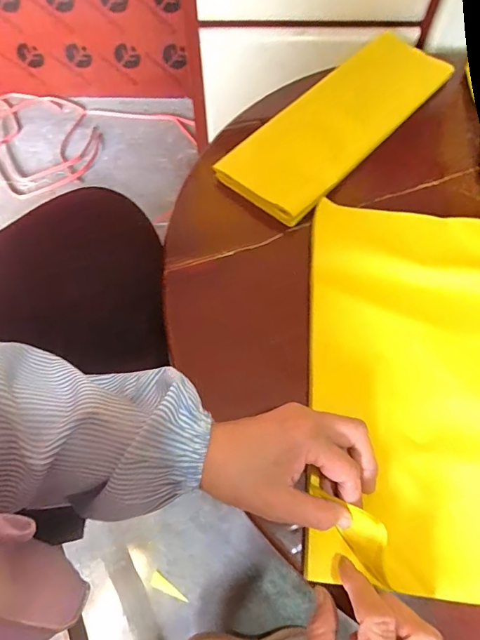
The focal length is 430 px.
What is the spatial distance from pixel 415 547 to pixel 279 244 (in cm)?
30.1

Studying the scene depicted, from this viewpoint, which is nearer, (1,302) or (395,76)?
(1,302)

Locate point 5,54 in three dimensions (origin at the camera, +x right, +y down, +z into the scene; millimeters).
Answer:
(-660, -749, 1200)

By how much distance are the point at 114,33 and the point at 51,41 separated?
0.600 ft

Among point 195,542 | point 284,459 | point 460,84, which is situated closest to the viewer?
point 284,459

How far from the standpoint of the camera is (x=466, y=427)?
35.5 cm

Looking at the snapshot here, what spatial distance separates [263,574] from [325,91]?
30.26 inches

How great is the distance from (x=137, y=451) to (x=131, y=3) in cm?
120.3

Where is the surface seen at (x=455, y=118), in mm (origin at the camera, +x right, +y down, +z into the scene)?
(288, -268, 568)

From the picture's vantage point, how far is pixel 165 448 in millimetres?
280

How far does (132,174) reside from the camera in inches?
48.12

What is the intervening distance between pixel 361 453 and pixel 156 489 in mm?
153

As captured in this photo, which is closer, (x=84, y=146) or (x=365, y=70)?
(x=365, y=70)

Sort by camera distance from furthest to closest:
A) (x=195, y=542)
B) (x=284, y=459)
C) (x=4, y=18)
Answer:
(x=4, y=18)
(x=195, y=542)
(x=284, y=459)

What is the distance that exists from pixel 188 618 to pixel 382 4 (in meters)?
1.02

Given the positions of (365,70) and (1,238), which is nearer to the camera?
(1,238)

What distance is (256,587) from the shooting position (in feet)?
2.44

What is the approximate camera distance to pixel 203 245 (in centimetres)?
45.5

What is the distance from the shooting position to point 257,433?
30.1 cm

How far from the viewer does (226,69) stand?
703mm

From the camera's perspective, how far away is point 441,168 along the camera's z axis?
1.793 ft

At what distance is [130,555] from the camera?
76.7 centimetres

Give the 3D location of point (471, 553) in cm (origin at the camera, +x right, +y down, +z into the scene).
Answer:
(17.1, 17.2, 31.4)
